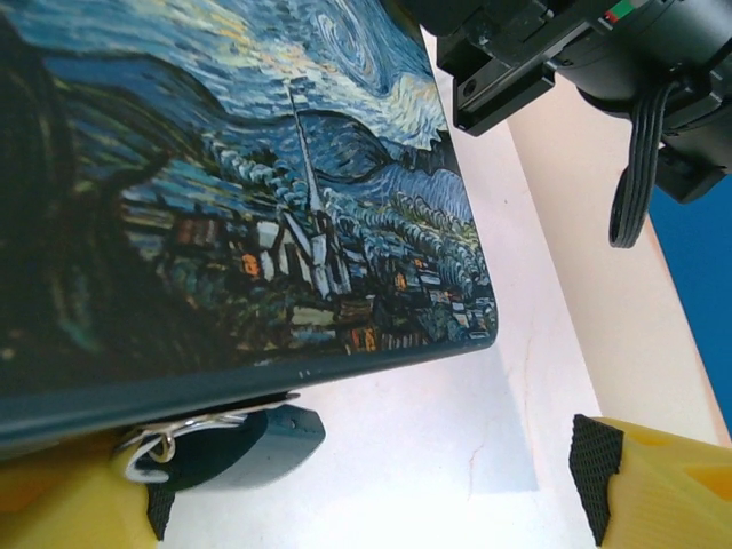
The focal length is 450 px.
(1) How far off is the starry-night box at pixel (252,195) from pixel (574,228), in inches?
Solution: 26 in
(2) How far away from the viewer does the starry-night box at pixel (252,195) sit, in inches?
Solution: 2 in
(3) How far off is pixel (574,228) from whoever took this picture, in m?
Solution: 0.64 m
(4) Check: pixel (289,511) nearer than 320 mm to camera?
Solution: yes
